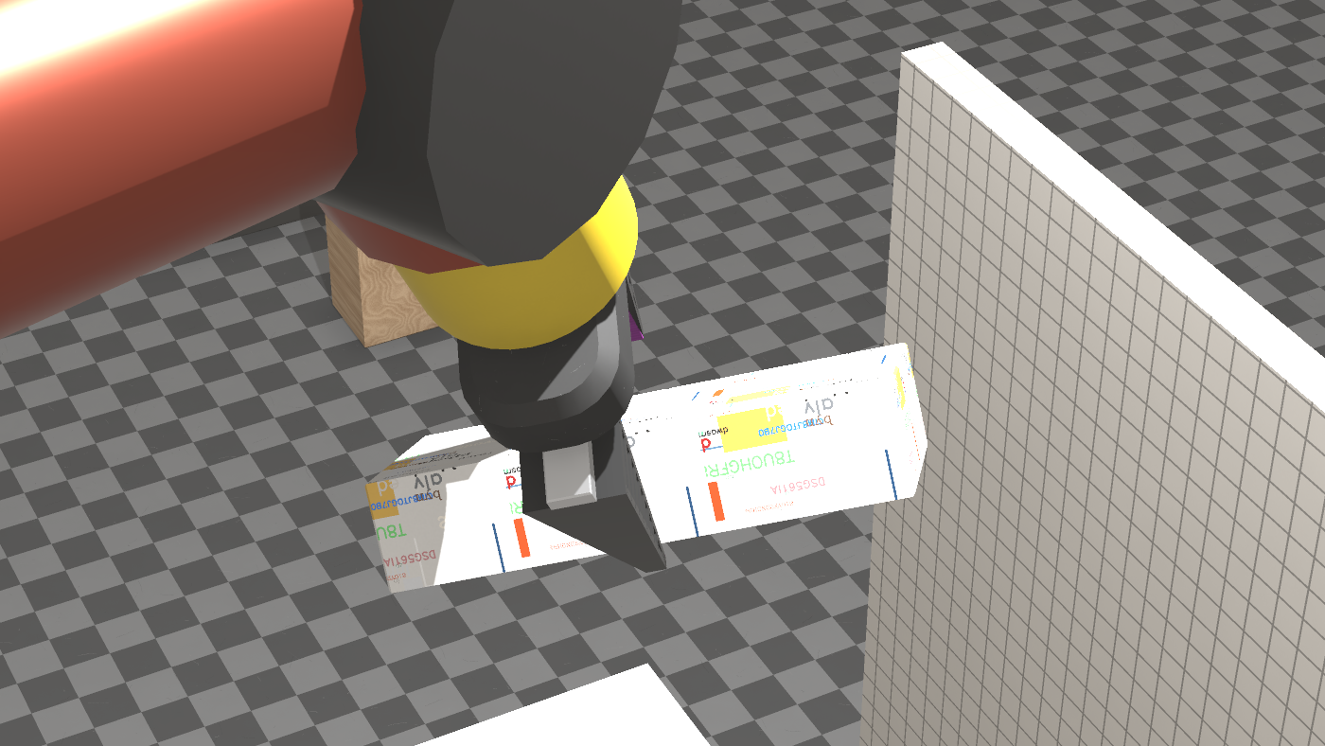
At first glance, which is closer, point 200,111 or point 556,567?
point 200,111

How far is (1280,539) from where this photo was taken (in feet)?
3.273

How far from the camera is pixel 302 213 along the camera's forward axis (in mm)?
2893

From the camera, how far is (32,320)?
550mm

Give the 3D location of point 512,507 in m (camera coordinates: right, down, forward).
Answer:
(-0.047, 0.042, 0.859)

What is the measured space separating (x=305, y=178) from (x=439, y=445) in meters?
0.326

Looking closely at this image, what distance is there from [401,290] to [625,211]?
77.49 inches

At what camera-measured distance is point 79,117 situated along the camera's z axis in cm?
52.8

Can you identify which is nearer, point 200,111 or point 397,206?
point 200,111

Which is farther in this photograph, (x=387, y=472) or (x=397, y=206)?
(x=387, y=472)

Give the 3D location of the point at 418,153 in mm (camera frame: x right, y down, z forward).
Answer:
(-52, -47, 593)

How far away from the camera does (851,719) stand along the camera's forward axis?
2.297m

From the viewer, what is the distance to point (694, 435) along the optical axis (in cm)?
84.7

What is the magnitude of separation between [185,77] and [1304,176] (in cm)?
255.1

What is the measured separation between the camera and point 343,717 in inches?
90.51

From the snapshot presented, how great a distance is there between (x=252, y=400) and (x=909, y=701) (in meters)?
1.429

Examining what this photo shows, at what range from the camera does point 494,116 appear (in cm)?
61.0
